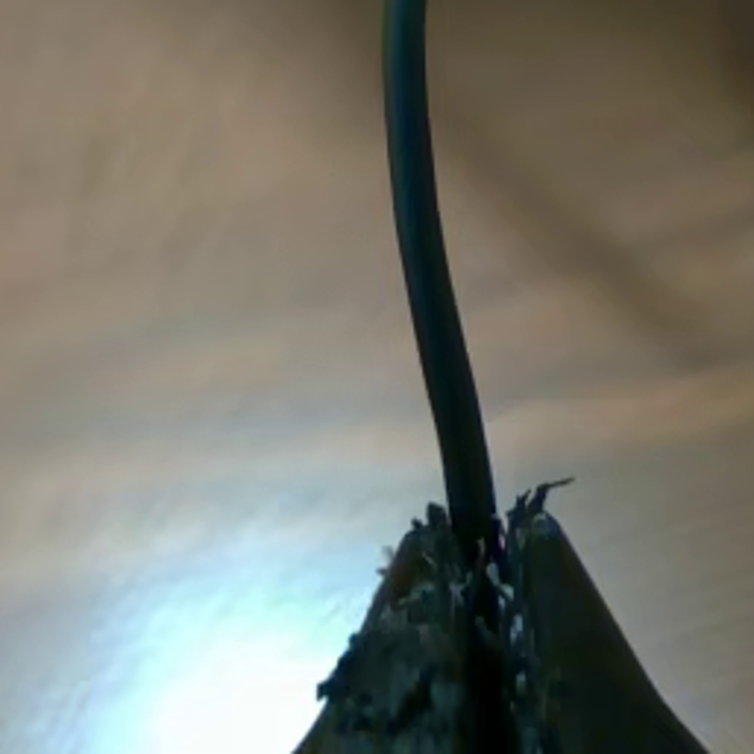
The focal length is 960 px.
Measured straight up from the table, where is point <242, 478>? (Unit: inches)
0.0
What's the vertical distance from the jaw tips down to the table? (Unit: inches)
4.5
